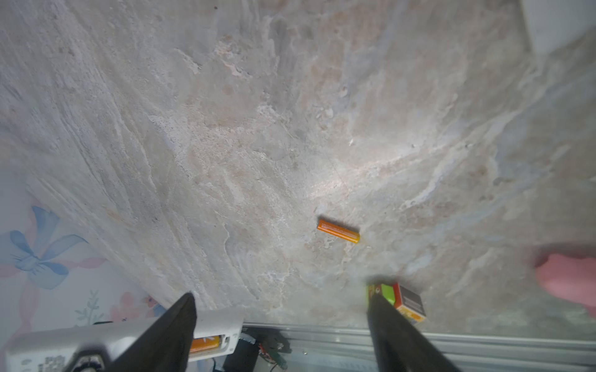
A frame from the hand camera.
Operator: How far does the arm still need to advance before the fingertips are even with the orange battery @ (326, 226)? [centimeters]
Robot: 11.6
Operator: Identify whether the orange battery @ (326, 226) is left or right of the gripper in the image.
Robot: right
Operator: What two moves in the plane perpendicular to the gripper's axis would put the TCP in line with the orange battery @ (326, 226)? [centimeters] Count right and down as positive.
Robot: (4.8, 4.7)
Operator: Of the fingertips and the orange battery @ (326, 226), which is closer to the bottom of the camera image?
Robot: the fingertips
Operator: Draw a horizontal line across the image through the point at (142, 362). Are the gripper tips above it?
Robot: yes
